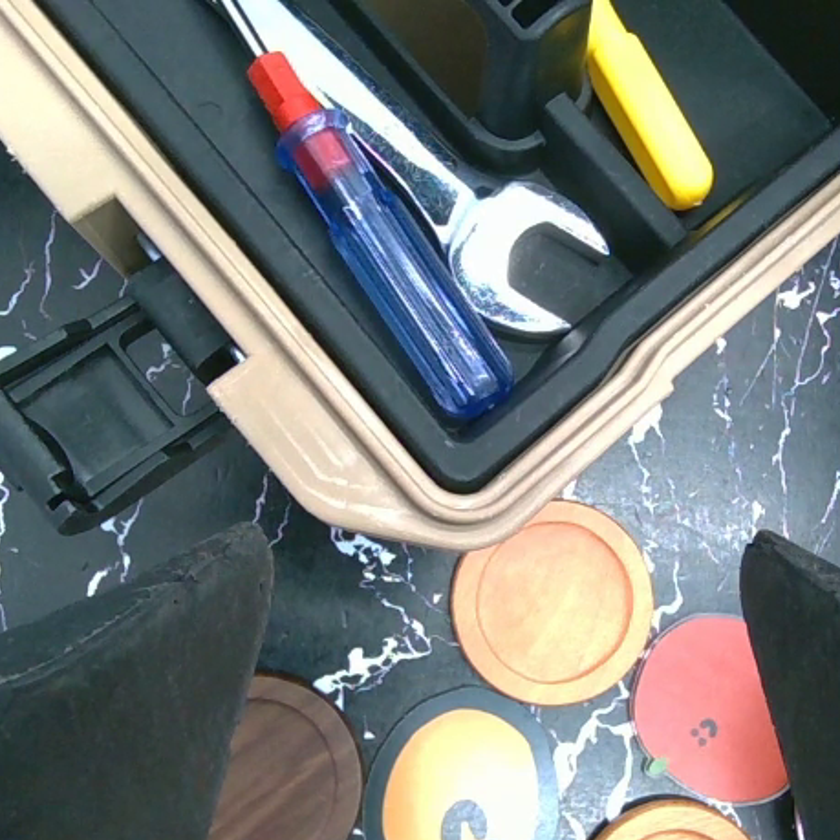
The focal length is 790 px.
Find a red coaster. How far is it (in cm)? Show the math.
Position in the image: (700, 703)
Edges: (675, 624), (725, 802)
Apparent span = sqrt((725 - 675)^2 + (802 - 624)^2) = 185 px
Real span ≈ 8.1 cm
Depth = focal length * real span / apparent span = 790 * 8.1 / 185 = 34.6 cm
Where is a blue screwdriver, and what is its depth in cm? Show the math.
Position in the image: (452, 348)
Edges: (342, 254), (406, 211)
Apparent span = sqrt((406 - 342)^2 + (254 - 211)^2) = 77 px
Real span ≈ 2.2 cm
Depth = focal length * real span / apparent span = 790 * 2.2 / 77 = 22.6 cm
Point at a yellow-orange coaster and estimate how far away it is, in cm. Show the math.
Position in the image: (555, 593)
Edges: (471, 661), (643, 558)
Apparent span = sqrt((643 - 471)^2 + (661 - 558)^2) = 200 px
Real span ≈ 8.9 cm
Depth = focal length * real span / apparent span = 790 * 8.9 / 200 = 35.2 cm
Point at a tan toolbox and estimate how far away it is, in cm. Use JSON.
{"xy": [350, 471], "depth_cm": 17.8}
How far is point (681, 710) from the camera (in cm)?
35.3
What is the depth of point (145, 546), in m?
0.333
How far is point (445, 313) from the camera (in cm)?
22.1
